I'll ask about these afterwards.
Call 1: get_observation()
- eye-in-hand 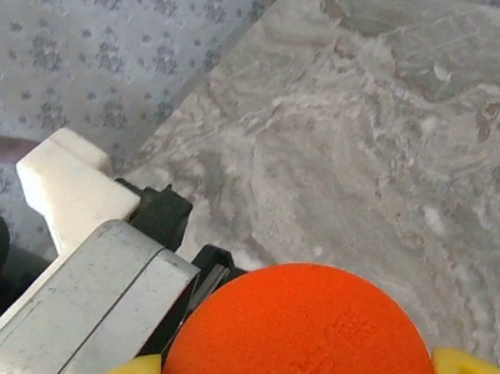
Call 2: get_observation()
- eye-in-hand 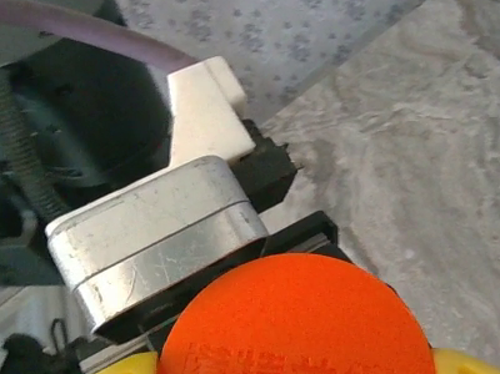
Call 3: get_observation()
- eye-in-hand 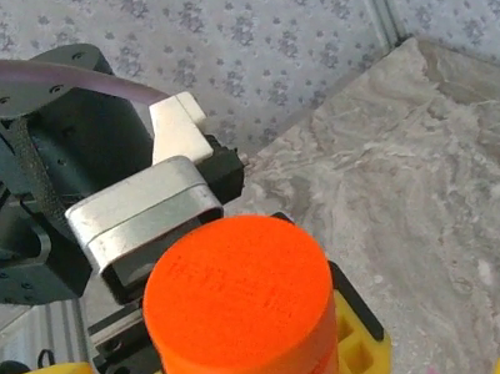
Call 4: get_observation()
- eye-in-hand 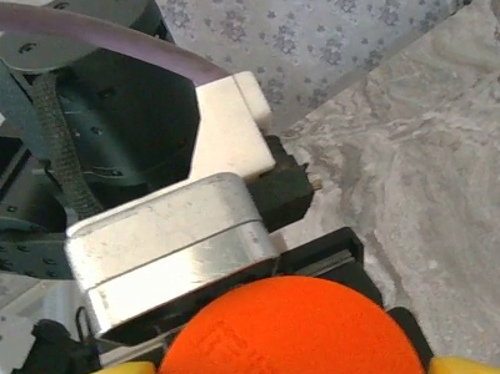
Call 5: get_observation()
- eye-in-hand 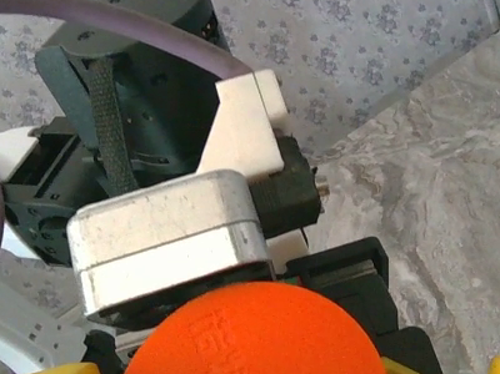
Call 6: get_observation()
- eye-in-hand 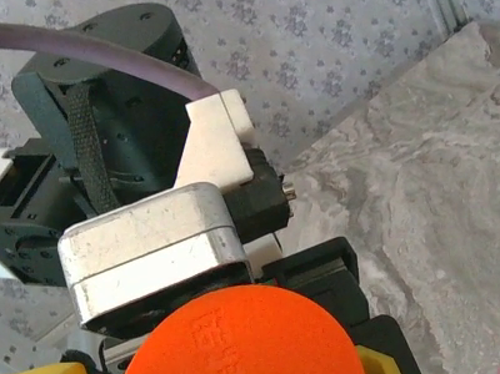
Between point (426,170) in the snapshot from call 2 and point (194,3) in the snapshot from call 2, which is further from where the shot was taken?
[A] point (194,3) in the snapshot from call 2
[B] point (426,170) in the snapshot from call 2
[A] point (194,3) in the snapshot from call 2
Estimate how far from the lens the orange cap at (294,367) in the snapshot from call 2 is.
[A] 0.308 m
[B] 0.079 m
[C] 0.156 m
[B] 0.079 m
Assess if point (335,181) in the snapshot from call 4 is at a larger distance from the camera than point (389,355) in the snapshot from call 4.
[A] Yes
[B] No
[A] Yes
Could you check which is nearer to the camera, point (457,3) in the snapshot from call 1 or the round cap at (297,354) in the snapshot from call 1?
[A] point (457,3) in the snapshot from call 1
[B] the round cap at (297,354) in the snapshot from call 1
[B] the round cap at (297,354) in the snapshot from call 1
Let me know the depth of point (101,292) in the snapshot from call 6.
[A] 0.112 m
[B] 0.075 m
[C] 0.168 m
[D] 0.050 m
[A] 0.112 m
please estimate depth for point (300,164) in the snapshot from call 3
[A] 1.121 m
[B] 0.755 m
[B] 0.755 m
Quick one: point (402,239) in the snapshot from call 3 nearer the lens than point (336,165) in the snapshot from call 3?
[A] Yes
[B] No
[A] Yes
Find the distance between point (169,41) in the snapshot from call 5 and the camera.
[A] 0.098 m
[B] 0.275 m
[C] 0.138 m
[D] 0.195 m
[C] 0.138 m
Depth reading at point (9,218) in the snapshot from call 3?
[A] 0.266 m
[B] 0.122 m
[A] 0.266 m
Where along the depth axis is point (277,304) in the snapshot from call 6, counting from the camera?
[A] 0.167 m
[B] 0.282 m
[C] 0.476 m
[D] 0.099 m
[D] 0.099 m
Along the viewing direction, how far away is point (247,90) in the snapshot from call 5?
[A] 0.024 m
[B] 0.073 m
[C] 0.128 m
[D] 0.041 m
[C] 0.128 m
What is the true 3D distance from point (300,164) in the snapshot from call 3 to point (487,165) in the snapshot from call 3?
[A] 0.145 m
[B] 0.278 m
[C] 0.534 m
[B] 0.278 m
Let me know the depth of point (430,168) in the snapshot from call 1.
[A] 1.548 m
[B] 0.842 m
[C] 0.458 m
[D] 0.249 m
[C] 0.458 m
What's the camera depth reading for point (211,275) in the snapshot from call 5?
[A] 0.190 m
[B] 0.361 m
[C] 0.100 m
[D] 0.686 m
[C] 0.100 m
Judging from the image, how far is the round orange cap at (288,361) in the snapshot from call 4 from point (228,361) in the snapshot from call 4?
0.011 m
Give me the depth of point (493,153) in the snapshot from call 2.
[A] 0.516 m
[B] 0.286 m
[A] 0.516 m
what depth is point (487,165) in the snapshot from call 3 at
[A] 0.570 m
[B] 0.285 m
[A] 0.570 m
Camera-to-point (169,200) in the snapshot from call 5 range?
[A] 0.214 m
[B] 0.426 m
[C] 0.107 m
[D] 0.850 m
[C] 0.107 m
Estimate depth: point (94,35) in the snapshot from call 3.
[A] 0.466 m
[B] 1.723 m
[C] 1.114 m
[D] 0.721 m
[D] 0.721 m
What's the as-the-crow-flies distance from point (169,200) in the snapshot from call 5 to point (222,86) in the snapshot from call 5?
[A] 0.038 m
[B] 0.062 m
[A] 0.038 m
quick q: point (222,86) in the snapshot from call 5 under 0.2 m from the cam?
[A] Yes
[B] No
[A] Yes
